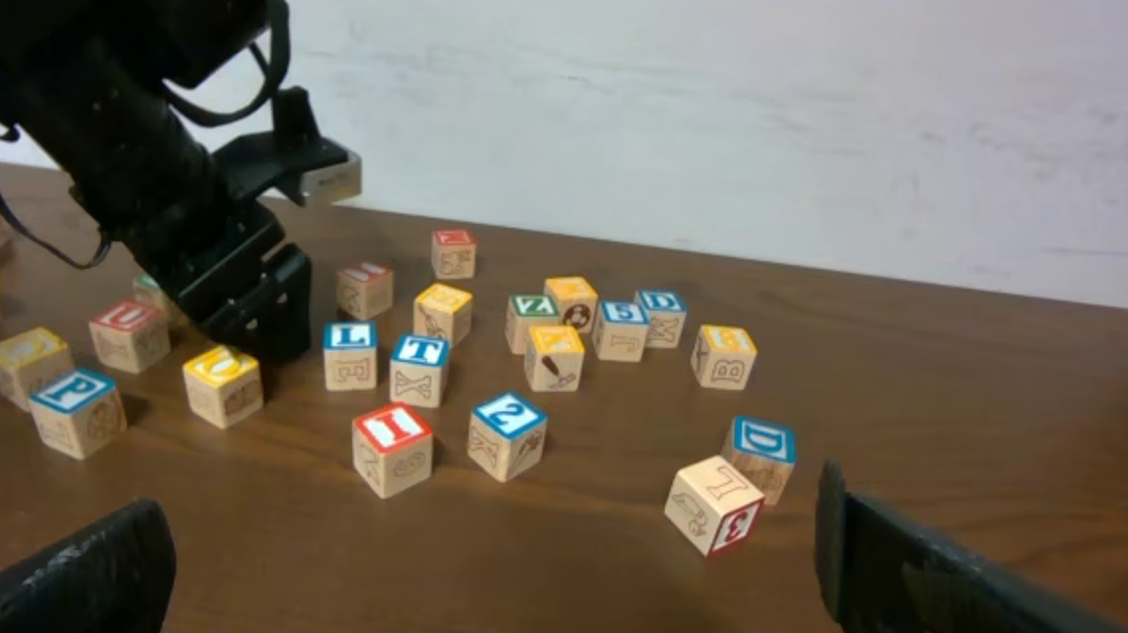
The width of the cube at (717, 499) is 4.6 centimetres.
